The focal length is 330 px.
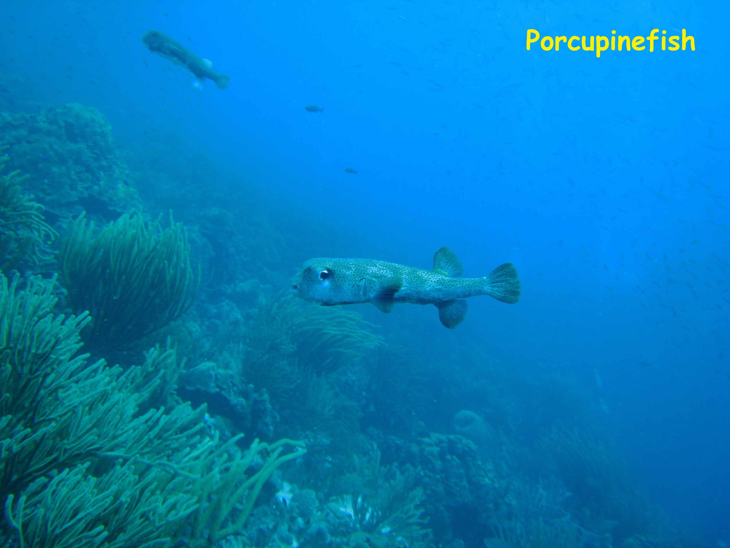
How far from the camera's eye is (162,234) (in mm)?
4711

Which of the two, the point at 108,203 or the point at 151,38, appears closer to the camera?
the point at 108,203

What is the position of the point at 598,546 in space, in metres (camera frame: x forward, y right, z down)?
(8.84, 6.26, 7.28)

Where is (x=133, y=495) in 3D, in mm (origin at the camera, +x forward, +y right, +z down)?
(2121, -1486, 1420)

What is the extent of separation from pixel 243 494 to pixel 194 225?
33.4ft

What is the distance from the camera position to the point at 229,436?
4469mm

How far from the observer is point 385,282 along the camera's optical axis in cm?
206

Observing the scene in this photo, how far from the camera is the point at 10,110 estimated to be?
15766 millimetres

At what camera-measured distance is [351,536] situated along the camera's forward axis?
189 inches

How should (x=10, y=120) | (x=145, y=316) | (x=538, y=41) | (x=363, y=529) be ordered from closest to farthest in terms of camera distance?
1. (x=145, y=316)
2. (x=363, y=529)
3. (x=10, y=120)
4. (x=538, y=41)

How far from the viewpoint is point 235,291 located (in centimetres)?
1120

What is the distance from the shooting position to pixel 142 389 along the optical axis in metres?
3.38

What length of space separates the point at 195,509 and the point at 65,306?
308 cm

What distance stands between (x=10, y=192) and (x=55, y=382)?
3.38 metres

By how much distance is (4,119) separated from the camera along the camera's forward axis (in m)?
8.46

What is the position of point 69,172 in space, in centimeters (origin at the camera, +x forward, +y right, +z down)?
(743, -663, -227)

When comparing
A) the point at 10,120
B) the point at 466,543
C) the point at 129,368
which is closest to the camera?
the point at 129,368

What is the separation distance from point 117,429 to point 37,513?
714mm

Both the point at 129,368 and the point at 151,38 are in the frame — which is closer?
the point at 129,368

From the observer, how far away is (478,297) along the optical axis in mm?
36656

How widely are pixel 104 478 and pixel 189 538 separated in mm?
939

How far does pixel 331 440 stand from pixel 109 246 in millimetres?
5153

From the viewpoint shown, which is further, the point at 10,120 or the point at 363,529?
the point at 10,120
